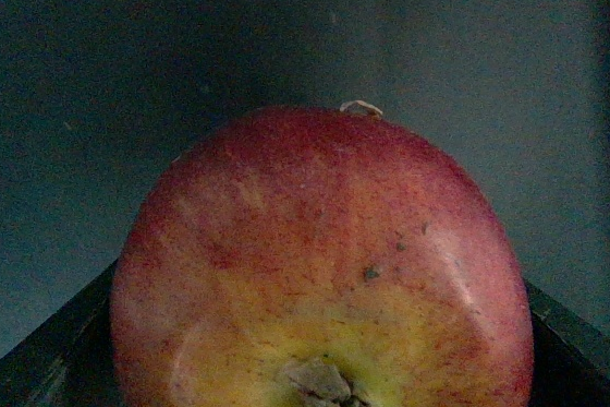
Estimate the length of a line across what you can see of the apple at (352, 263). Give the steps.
True size ≈ 6.6 cm
Edges: (118, 263), (517, 263)
Size in the image = 517 − 118 = 399 px
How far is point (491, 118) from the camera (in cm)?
19.6
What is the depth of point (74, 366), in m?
0.06
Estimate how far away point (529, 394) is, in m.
0.07
